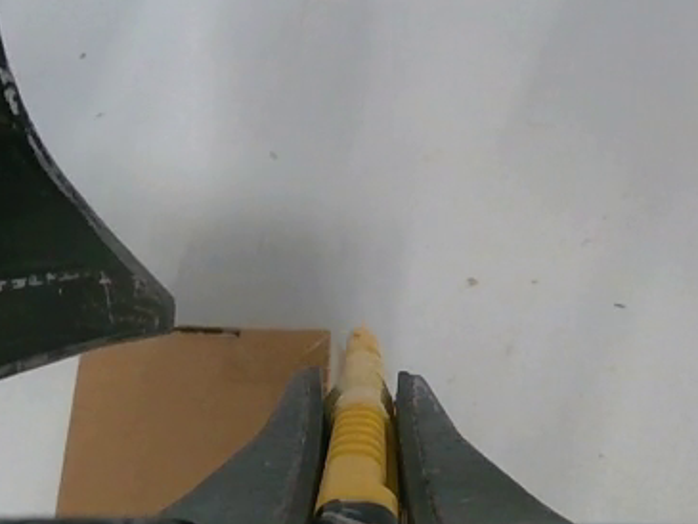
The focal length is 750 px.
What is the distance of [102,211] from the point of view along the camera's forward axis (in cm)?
39.0

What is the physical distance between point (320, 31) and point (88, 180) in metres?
0.146

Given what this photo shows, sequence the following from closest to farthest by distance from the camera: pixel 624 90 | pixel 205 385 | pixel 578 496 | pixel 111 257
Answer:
1. pixel 111 257
2. pixel 205 385
3. pixel 578 496
4. pixel 624 90

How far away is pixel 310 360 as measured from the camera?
11.58 inches

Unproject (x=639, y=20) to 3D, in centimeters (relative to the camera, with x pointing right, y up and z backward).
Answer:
(15.0, 12.4, -38.7)

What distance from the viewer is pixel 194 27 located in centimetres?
42.0

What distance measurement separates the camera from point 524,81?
15.12 inches

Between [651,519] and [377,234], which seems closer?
[651,519]

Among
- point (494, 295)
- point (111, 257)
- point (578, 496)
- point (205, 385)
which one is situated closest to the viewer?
point (111, 257)

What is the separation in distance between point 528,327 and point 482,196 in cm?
6.9

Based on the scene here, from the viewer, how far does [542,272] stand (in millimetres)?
350

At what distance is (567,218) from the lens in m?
0.357

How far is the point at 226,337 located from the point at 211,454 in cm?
4.6

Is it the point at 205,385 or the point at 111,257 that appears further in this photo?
the point at 205,385

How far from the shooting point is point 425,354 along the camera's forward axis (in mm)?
344

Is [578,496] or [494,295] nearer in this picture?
[578,496]

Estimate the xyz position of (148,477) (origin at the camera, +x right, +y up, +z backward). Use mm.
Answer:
(-76, -82, -280)

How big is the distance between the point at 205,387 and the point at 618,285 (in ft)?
0.630

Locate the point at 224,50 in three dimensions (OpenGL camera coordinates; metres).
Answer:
(-0.067, 0.113, -0.413)

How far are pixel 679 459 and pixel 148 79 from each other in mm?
327

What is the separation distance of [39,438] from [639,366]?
0.281m

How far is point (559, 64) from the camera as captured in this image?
385mm

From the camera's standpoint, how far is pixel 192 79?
0.409 metres
